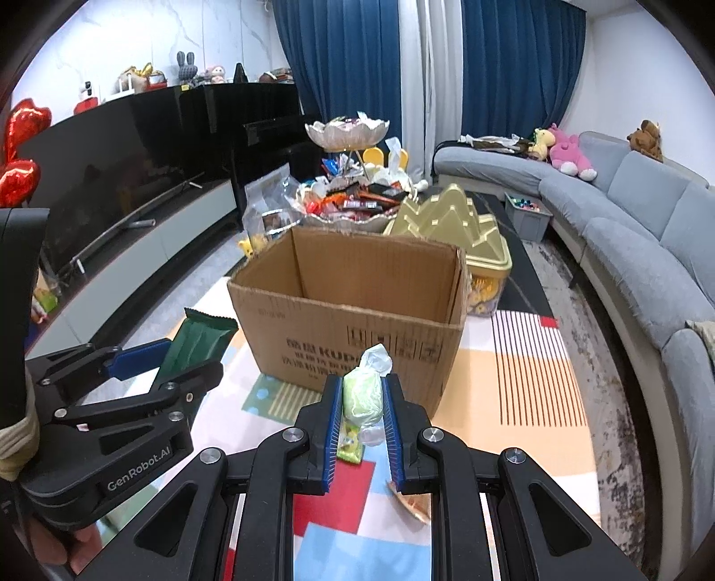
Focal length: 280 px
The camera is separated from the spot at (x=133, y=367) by 5.0 inches.
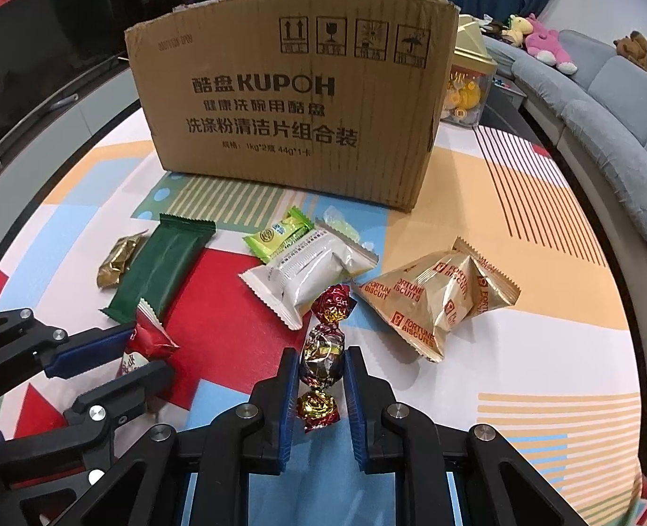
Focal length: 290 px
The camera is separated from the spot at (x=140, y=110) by 15.2 inches.
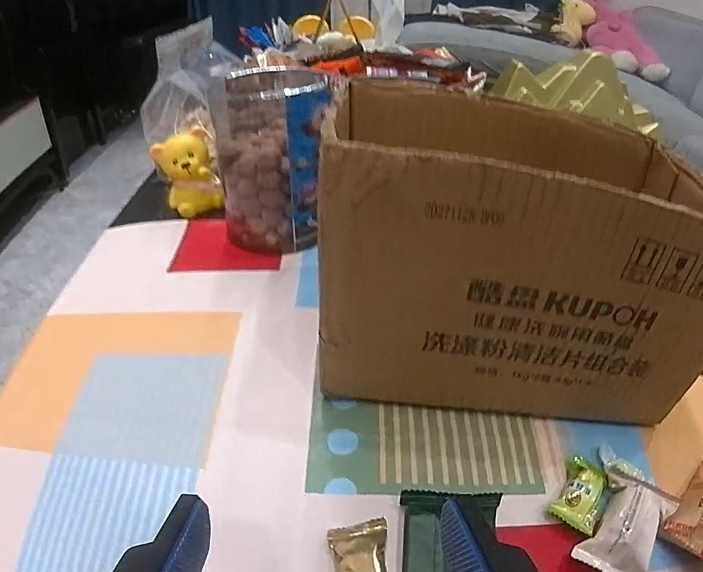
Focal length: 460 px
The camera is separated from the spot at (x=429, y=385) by 9.5 inches.
